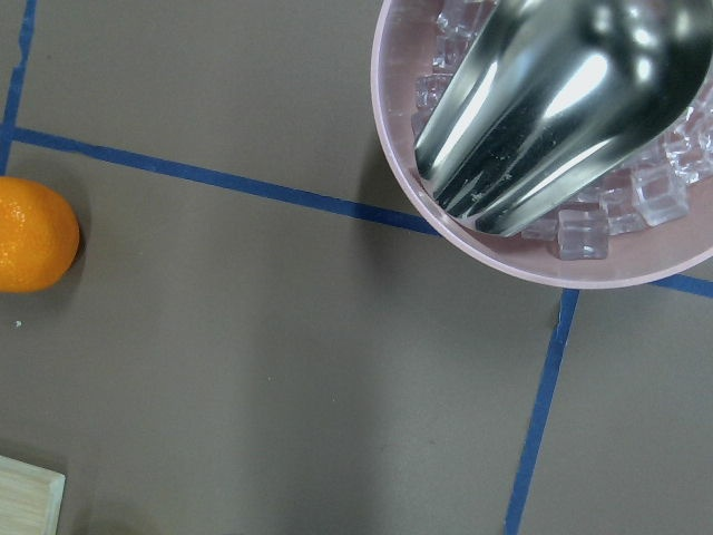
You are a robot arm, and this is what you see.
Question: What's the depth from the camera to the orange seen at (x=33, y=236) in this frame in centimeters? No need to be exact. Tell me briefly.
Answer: The camera is 32 cm from the orange seen at (x=33, y=236).

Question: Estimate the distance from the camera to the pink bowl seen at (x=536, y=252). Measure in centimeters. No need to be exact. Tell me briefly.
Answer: That's 29 cm.

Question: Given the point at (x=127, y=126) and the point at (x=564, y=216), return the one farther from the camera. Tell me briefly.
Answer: It's the point at (x=127, y=126).

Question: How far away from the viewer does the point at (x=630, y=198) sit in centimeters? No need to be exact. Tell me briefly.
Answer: The point at (x=630, y=198) sits about 28 cm away.

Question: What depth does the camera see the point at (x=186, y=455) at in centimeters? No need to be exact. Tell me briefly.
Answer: The point at (x=186, y=455) sits about 36 cm away.

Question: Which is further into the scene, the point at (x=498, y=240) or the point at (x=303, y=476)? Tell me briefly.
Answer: The point at (x=303, y=476) sits farther back.

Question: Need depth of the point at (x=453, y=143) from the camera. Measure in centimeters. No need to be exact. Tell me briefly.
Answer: 27 cm.

